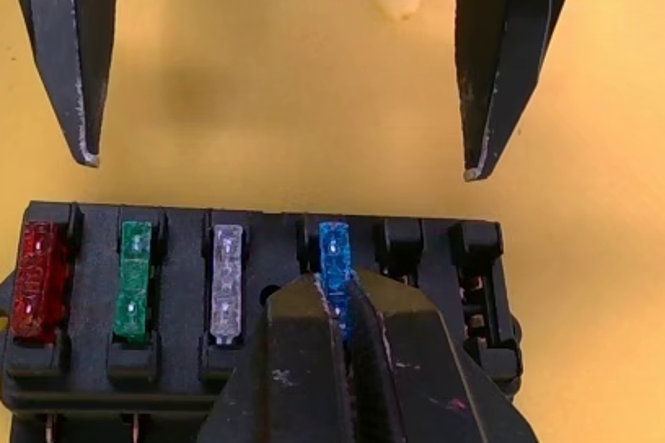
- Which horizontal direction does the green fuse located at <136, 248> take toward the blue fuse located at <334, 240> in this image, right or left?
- Right
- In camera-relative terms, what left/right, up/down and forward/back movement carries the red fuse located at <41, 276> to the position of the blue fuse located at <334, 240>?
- Right: 53 mm, up: 6 mm, forward: 1 mm
